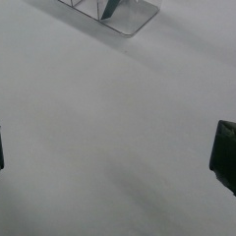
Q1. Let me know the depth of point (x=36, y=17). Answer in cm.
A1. That's 24.3 centimeters.

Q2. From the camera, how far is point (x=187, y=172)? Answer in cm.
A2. About 16.7 centimeters.

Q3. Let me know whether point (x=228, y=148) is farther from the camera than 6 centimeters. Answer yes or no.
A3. yes

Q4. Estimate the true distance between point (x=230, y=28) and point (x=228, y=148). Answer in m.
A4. 0.198 meters

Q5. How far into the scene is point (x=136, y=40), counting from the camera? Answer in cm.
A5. I'd estimate 22.7 centimeters.

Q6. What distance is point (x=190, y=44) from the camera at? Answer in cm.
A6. 22.5 centimeters from the camera.

